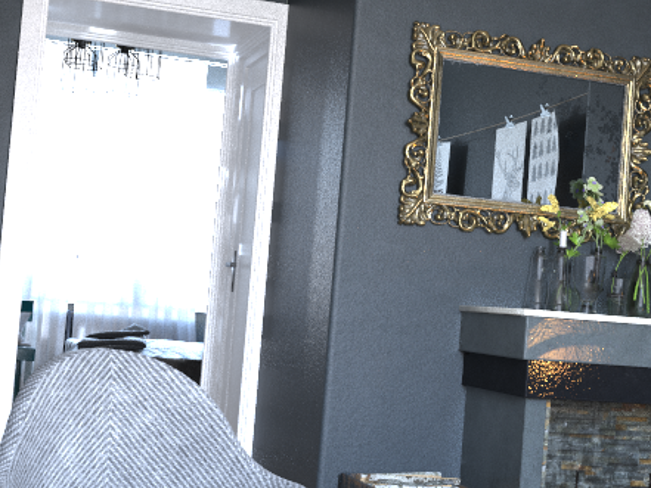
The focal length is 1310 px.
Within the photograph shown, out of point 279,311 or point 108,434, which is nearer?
point 108,434

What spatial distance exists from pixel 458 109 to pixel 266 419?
163cm

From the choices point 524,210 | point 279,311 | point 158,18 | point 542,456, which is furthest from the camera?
point 158,18

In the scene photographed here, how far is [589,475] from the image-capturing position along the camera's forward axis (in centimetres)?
507

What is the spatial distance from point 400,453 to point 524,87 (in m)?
1.49

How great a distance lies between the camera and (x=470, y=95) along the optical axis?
4988 mm

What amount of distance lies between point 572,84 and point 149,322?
5.83m

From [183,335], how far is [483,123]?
573cm

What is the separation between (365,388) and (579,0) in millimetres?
1759

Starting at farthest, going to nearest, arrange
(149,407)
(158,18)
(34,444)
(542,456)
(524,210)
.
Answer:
(158,18), (524,210), (542,456), (149,407), (34,444)

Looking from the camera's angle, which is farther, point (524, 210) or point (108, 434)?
point (524, 210)

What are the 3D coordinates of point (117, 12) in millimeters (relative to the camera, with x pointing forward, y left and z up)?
(6258, 971, 1089)

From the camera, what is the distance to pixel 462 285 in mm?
4986

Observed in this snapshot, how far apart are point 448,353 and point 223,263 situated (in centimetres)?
212

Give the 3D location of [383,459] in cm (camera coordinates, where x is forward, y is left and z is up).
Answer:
(488, -22, -80)

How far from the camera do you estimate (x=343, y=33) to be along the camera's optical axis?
503 cm

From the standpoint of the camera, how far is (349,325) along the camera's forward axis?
4.86 metres

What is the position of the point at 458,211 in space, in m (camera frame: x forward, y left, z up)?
(4.95, -0.51, 0.12)

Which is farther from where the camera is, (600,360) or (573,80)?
(573,80)

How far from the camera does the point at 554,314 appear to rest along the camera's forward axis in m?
4.42

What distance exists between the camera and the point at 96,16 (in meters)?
6.40

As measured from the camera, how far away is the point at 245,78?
22.3ft

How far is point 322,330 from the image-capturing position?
4.93 metres
